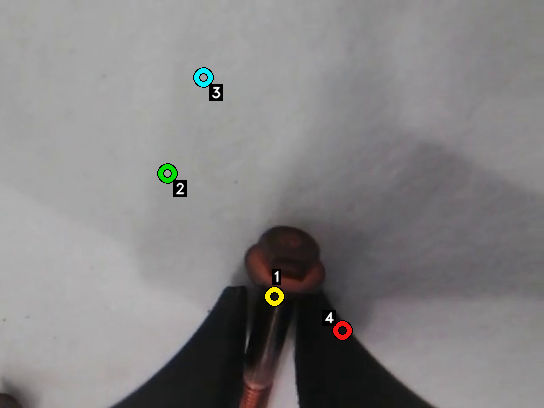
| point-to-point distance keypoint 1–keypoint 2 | 47 mm |
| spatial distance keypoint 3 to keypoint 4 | 71 mm |
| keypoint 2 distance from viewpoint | 119 mm |
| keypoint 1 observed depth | 101 mm |
